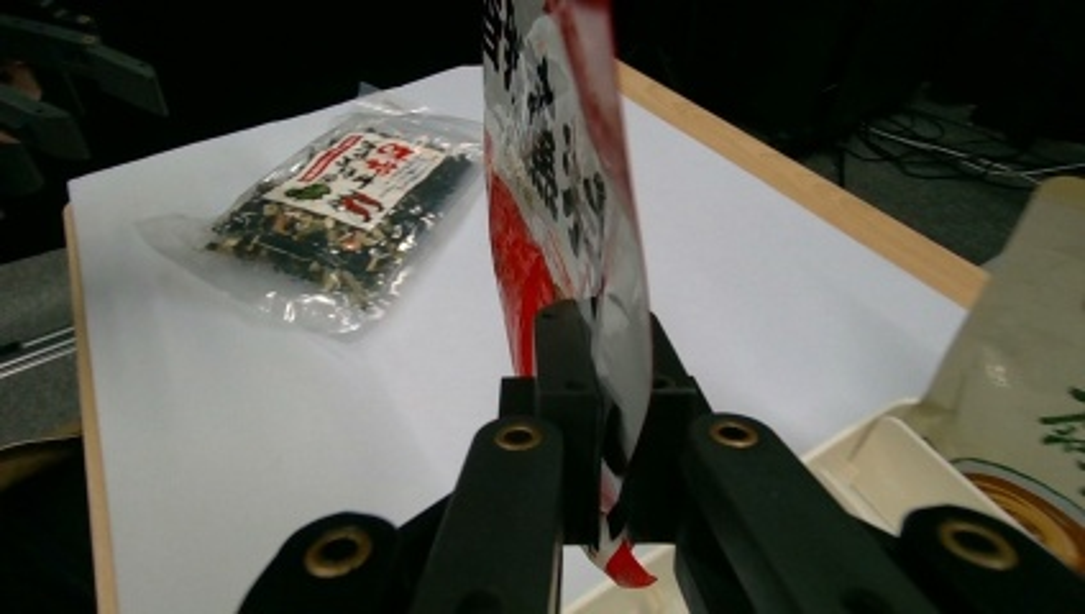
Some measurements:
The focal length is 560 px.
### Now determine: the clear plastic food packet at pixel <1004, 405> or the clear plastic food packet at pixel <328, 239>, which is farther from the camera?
The clear plastic food packet at pixel <328, 239>

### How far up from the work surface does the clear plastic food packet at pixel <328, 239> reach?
2.7 centimetres

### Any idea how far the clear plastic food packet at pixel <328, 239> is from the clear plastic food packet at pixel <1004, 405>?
39.5 centimetres

